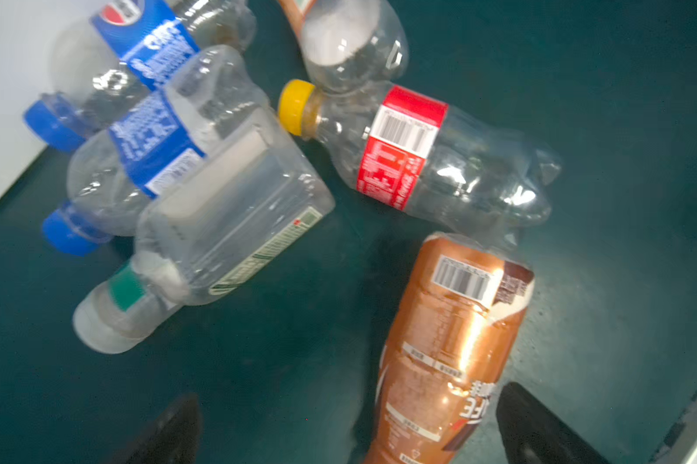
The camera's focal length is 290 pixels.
If the camera panned right, would the squarish white-capped bottle at x=211, y=226's distance from the centre of the view grow? Yes.
From the camera's view, is the claim 'the yellow-capped bottle at x=420, y=158 is not right of the squarish white-capped bottle at x=211, y=226' mistaken? Yes.
